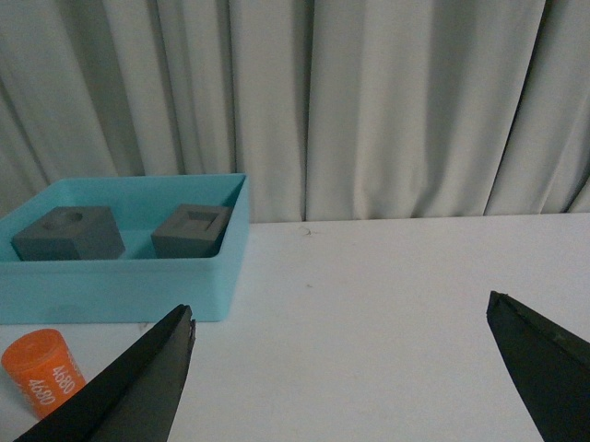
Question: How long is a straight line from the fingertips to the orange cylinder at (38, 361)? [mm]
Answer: 335

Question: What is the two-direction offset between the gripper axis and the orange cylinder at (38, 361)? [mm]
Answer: left by 234 / down by 194

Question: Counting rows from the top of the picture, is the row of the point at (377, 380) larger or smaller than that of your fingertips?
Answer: larger

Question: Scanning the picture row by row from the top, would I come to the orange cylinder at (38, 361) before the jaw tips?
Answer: no

